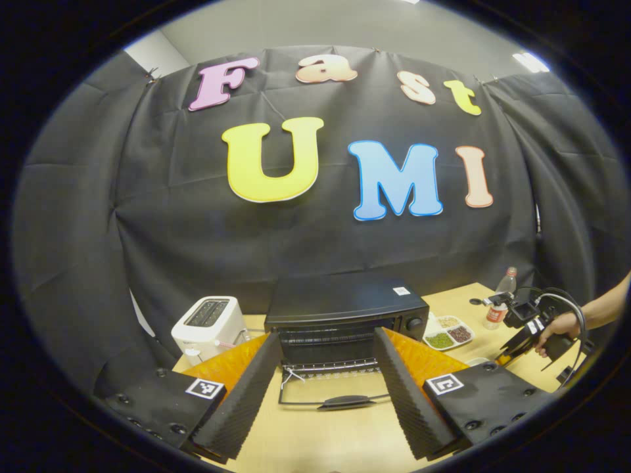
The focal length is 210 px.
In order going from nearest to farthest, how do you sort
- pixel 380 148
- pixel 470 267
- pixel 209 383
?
pixel 209 383 < pixel 380 148 < pixel 470 267

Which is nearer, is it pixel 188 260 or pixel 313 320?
pixel 313 320

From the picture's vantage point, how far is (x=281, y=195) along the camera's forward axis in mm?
648

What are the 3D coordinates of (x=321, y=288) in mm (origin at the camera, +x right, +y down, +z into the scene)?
(16, 152, 528)

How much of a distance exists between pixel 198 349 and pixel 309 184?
1.999 ft

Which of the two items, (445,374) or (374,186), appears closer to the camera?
(445,374)

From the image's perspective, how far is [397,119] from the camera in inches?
25.08

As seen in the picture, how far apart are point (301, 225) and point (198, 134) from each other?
1.821ft

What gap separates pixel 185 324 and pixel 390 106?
1.04m

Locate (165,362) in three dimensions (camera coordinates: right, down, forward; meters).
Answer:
(-0.709, 0.662, 0.613)

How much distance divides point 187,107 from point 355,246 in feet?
3.04

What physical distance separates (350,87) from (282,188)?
1.773 ft

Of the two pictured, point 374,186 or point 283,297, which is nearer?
point 283,297

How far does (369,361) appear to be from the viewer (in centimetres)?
40.5

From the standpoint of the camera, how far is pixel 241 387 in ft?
0.22

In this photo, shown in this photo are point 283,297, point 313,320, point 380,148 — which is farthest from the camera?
point 380,148

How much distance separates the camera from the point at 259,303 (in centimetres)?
71.9

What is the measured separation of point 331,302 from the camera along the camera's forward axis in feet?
1.46

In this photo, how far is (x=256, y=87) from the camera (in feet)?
1.95

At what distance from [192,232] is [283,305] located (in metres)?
0.46

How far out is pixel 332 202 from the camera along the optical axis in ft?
2.21

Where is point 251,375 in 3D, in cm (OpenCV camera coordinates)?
(-3.3, 8.1, 8.2)

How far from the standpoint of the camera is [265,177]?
638 millimetres
